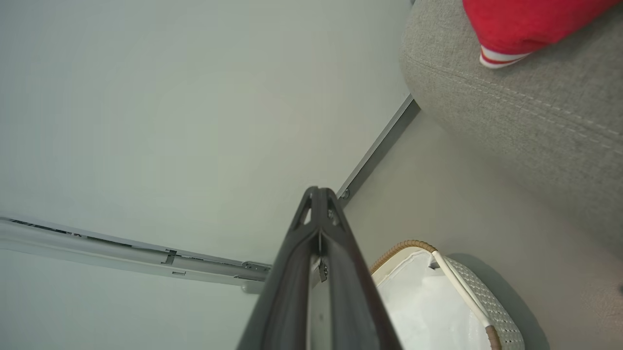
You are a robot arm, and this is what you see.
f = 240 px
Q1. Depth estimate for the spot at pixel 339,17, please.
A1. Approx. 514 millimeters

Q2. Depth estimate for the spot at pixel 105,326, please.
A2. Approx. 522 millimeters

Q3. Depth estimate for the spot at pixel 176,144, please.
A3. Approx. 600 millimeters

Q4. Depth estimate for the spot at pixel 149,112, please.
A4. Approx. 546 millimeters

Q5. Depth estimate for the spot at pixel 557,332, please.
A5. Approx. 314 millimeters

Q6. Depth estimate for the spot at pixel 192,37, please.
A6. Approx. 485 millimeters

